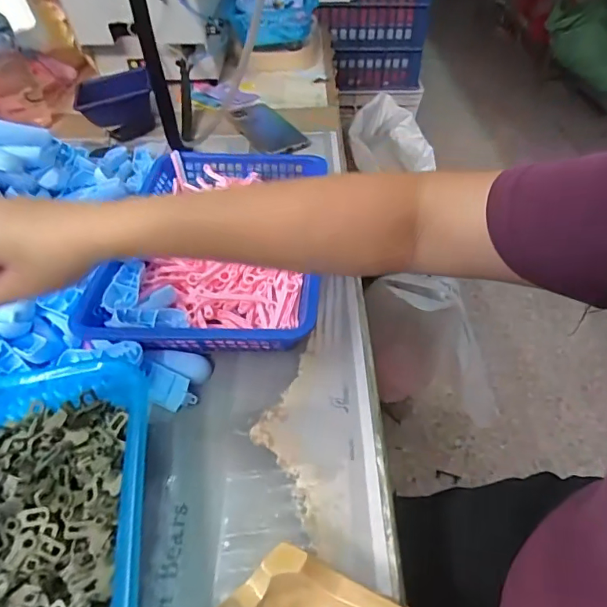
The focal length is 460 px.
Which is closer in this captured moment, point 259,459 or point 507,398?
point 259,459

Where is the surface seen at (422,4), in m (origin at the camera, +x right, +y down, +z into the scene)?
(0.350, -0.875, 1.266)

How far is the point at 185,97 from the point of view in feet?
2.598

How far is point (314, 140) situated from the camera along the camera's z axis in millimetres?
719

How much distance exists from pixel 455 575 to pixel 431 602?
29 millimetres

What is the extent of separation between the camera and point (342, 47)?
4.428 ft

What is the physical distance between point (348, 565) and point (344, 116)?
1427 millimetres

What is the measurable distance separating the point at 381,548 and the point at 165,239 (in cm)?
26.8

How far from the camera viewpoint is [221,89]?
842 mm

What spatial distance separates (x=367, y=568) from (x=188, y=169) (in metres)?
0.489

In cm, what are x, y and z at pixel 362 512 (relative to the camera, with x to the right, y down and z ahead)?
(4.8, 15.9, 36.0)

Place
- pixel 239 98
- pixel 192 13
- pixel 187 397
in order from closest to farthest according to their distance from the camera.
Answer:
1. pixel 187 397
2. pixel 192 13
3. pixel 239 98

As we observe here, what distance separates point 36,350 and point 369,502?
31.3 centimetres

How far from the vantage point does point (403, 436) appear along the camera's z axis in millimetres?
1119

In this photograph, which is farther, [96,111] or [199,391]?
[96,111]

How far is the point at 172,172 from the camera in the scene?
60.3cm

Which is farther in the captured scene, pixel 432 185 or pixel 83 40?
pixel 83 40

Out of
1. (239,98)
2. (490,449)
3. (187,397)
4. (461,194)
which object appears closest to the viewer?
(461,194)

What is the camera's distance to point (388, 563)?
0.338 metres

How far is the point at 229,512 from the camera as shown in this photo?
1.221 ft

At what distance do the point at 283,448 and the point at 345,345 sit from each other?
0.376 feet

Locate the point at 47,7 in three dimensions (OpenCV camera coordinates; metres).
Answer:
(-0.452, -0.534, 0.858)

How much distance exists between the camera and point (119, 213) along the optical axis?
31.7 cm
